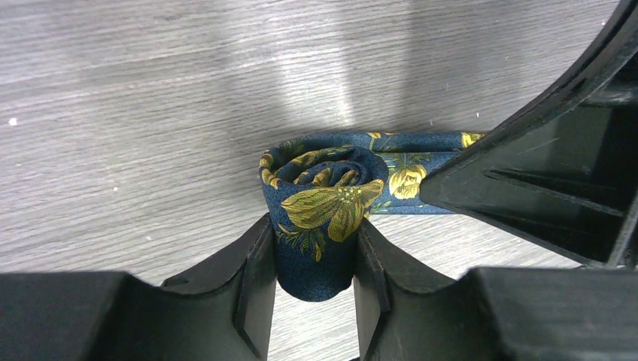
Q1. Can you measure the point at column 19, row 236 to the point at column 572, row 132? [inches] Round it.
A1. 9

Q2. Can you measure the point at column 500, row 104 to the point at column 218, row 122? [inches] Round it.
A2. 7

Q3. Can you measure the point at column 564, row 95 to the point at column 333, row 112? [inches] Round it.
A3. 4

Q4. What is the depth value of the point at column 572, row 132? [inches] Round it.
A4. 5

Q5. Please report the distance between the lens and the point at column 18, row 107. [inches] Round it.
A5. 5

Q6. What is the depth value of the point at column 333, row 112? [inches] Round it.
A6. 7

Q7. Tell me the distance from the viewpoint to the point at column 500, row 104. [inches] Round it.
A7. 8

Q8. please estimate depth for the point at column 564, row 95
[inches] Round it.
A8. 4

